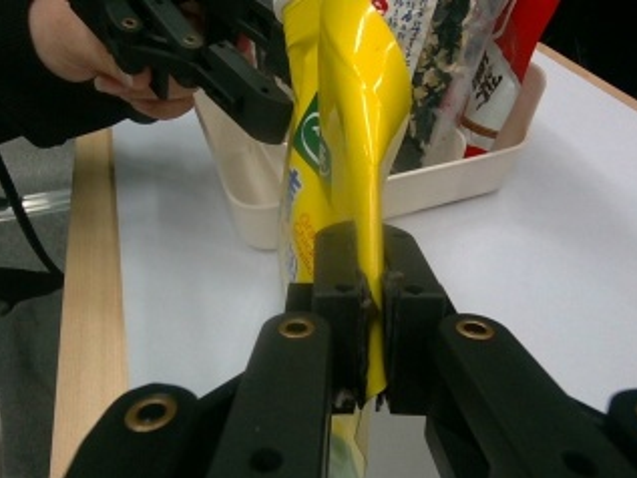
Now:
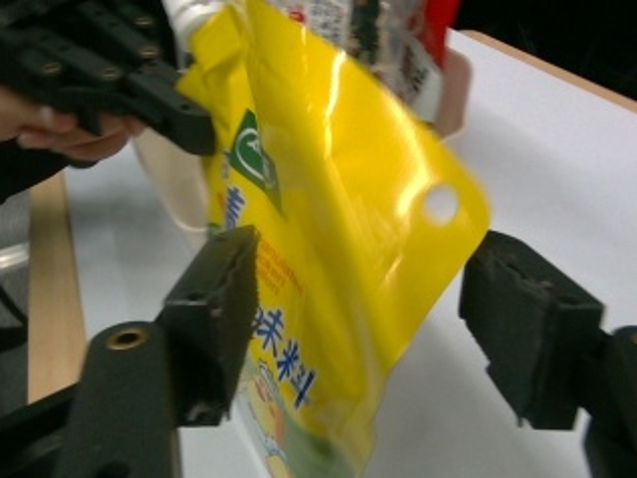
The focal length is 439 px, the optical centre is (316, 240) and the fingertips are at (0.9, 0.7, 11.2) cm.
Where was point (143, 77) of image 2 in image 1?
[224, 51]
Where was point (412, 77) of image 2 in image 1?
[483, 82]
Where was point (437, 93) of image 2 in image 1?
[509, 102]
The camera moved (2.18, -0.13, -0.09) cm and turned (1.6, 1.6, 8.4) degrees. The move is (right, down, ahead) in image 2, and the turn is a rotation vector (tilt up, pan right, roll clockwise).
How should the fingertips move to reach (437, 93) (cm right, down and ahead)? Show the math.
Same point in image 1: (509, 102)
Lens distortion: small
Corrected for the turn = (509, 102) rotated by (-1.6, -1.6, -8.4) degrees = (472, 92)
Parallax in x = 472 - 437 = 35 px
Pixels from centre = 472 - 316 = 156 px
Depth = (focal length · move right - pixels from centre · move ahead) / parallax = (439 · 2.18 - 156 · (-0.09)) / 35 = (957.02 - (-14.04)) / 35 = 971.06 / 35 = 27.7 cm
Right of the camera = (x - centre x) · depth / focal length = (437 - 316) · 27.7 / 439 = 7.6 cm
Down from the camera = (y - centre y) · depth / focal length = (93 - 240) · 27.7 / 439 = -9.3 cm
From the fingertips = (right, down, depth) - fingertips = (7.6, -9.3, 27.7) - (0.9, 0.7, 11.2) = (6.7, -10.0, 16.5) cm
Would the fingertips close on that exact spot? no
